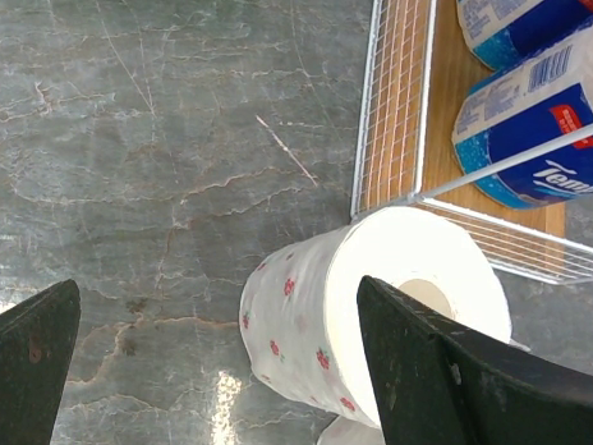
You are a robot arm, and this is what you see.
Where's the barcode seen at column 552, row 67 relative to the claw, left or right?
Right, judging by the image.

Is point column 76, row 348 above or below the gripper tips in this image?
In the image, point column 76, row 348 is below the gripper tips.

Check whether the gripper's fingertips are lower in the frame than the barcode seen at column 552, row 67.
Yes.

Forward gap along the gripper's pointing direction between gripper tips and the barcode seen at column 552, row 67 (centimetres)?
About 19.6 centimetres, forward only.

